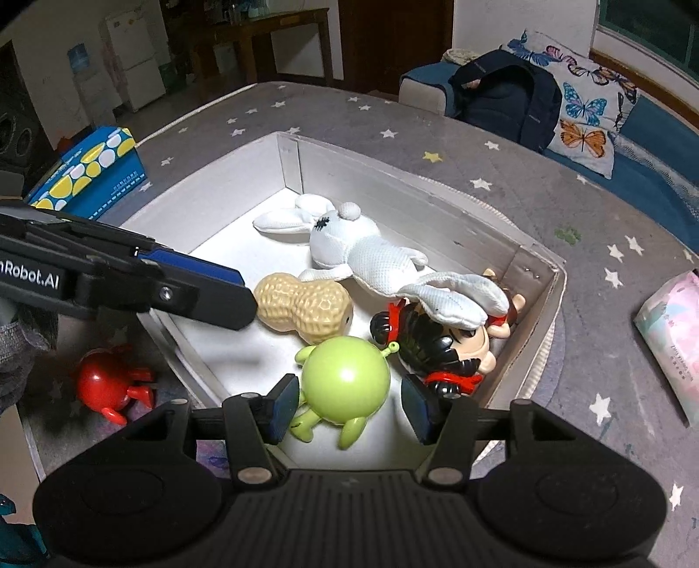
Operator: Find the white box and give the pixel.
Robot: (441, 192)
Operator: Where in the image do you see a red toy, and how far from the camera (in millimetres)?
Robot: (105, 385), 168 millimetres
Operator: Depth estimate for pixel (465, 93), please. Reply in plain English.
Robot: Pixel (465, 93) appears at a camera distance of 939 millimetres.
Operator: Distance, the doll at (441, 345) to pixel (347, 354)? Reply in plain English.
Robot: The segment joining the doll at (441, 345) and pixel (347, 354) has a length of 50 millimetres.
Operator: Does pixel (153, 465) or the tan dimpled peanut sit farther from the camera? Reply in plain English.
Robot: Depth comparison of pixel (153, 465) and the tan dimpled peanut: the farther is the tan dimpled peanut.
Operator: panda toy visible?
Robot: no
